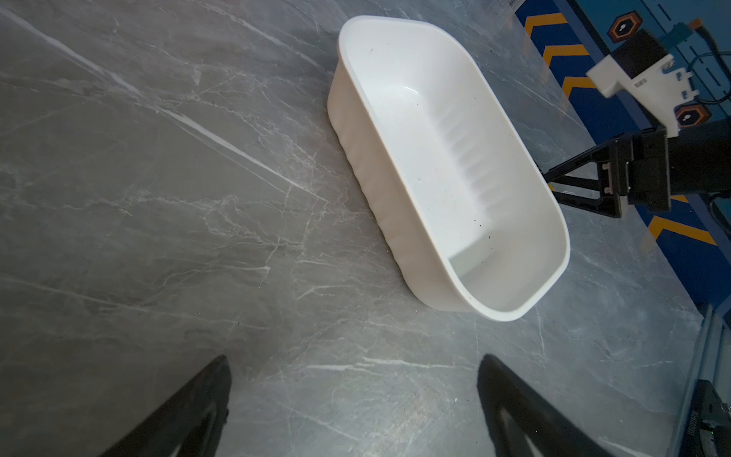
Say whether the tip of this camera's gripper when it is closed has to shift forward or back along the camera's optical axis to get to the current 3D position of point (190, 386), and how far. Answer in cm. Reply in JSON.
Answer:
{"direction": "back", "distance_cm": 1.9}

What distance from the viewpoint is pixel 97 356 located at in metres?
0.131

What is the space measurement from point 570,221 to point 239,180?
0.438 metres

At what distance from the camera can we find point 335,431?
6.42 inches

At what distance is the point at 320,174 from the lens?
22.1 centimetres

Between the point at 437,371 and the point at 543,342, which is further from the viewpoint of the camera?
the point at 543,342

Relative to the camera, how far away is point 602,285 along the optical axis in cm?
35.2

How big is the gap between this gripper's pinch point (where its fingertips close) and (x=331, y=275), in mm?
105

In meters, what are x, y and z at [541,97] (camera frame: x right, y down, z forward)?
(0.341, -0.224, 0.479)

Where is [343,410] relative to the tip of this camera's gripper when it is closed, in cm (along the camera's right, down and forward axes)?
(-1.0, 6.3, 7.5)

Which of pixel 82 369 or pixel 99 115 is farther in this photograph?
pixel 99 115

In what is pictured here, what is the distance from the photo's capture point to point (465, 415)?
20.4 centimetres

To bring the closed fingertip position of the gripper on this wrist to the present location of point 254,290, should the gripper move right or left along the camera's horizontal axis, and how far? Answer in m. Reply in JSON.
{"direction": "left", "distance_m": 0.070}

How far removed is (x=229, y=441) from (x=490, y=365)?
0.144 m

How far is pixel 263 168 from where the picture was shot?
7.93 inches

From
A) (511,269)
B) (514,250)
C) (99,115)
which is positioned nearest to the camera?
(99,115)

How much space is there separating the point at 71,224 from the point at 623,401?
52.2 centimetres

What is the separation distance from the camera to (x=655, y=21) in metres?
0.471

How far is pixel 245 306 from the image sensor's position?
0.165 metres

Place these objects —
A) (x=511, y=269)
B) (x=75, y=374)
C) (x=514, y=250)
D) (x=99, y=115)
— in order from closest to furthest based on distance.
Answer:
(x=75, y=374) < (x=99, y=115) < (x=511, y=269) < (x=514, y=250)

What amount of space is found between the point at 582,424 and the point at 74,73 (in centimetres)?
50.3

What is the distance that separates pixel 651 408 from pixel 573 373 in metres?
0.146

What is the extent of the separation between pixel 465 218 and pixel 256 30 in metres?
0.273

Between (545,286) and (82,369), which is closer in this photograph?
(82,369)

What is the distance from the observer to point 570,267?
0.334 m

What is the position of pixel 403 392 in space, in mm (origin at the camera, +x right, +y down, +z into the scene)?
(32, 116, 190)

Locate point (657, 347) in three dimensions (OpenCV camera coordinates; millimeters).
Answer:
(421, 162, 361)
